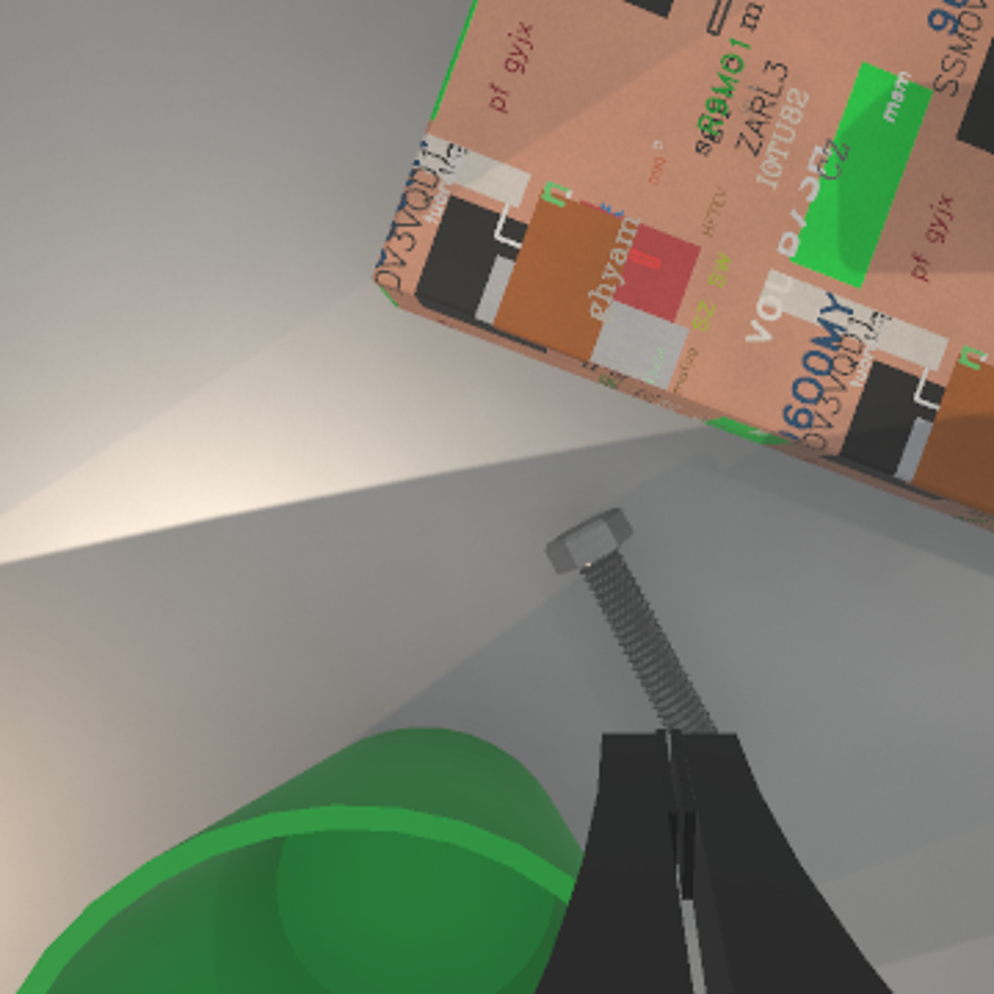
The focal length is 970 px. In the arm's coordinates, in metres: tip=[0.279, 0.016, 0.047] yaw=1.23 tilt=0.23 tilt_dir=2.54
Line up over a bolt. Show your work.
Bolt: pixel (630, 617)
Where the gripper would land: (611, 643)
Offset right in the image ~ 0.004 m
Offset up in the image ~ 0.008 m
Image right, in the arm's axes = (cos(yaw), sin(yaw)) = (cos(1.23), sin(1.23)) = (0.334, 0.942)
Image up, in the arm's axes = (-sin(yaw), cos(yaw)) = (-0.942, 0.334)
Move = offset right * image right + offset up * image up = 0.004 * (0.334, 0.942) + 0.008 * (-0.942, 0.334) = (-0.006, 0.006) m
Goal = tip + move = (0.279, 0.016) + (-0.006, 0.006) = (0.273, 0.022) m
Distance to move = sqrt((-0.006)**2 + 0.006**2) = 0.008 m
Lined up to begin with (within 0.02 m)? 0.008 < 0.02, so yes
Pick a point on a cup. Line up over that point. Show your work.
Cup: pixel (343, 884)
Where the gripper would land: (611, 643)
Offset right in the image ~ -0.056 m
Offset up in the image ~ -0.049 m
Image right, in the arm's axes = (cos(yaw), sin(yaw)) = (cos(1.23), sin(1.23)) = (0.334, 0.942)
Image up, in the arm's axes = (-sin(yaw), cos(yaw)) = (-0.942, 0.334)
Move = offset right * image right + offset up * image up = -0.056 * (0.334, 0.942) + (-0.049) * (-0.942, 0.334) = (0.027, -0.069) m
Goal = tip + move = (0.279, 0.016) + (0.027, -0.069) = (0.306, -0.053) m
Distance to move = sqrt(0.027**2 + (-0.069)**2) = 0.074 m
Lined up to begin with (within 0.02 m)? 0.074 >= 0.02, so no
